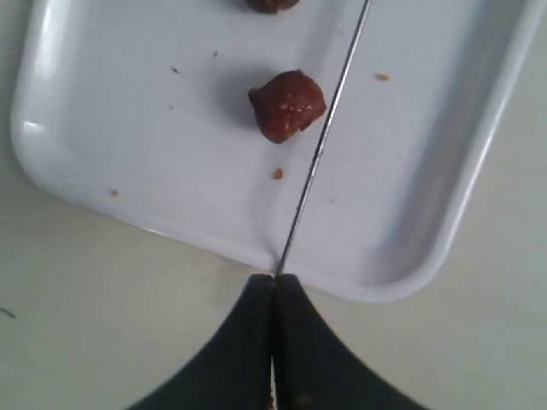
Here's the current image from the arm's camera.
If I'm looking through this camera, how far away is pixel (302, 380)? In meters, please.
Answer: Depth: 0.068 m.
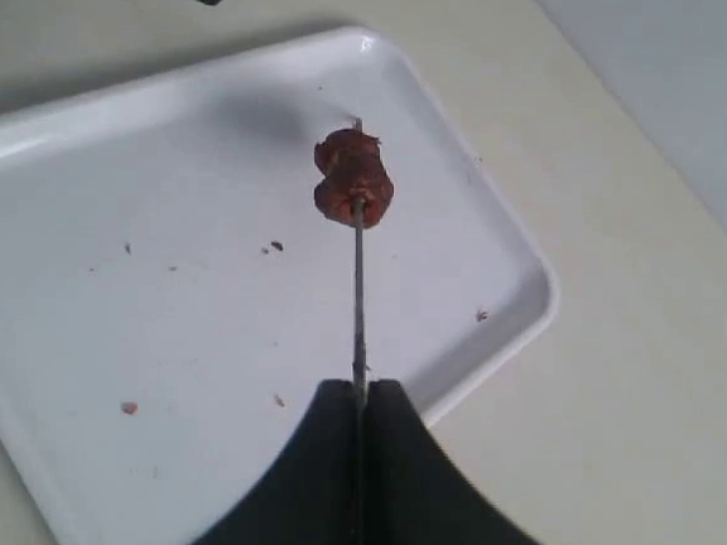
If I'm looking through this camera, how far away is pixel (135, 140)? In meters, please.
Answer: Depth: 0.265 m.
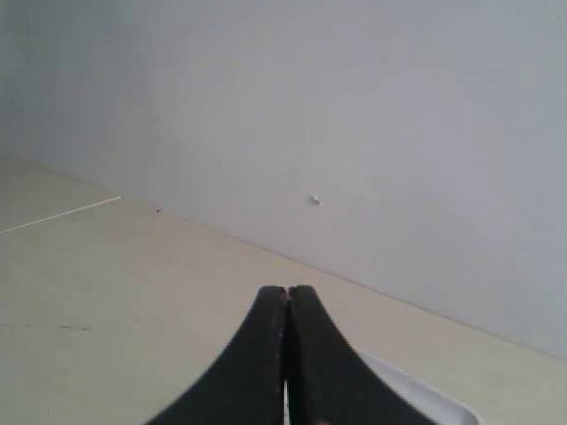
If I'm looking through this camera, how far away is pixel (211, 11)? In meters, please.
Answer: Depth: 0.745 m.
